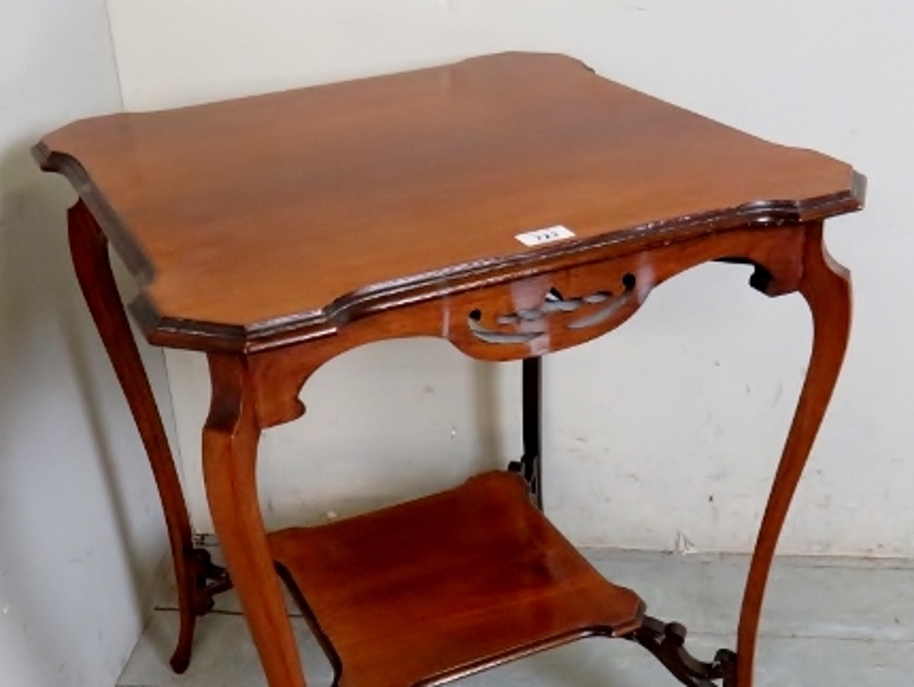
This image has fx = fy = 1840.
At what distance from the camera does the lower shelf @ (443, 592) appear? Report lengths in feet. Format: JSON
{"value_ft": 6.7}
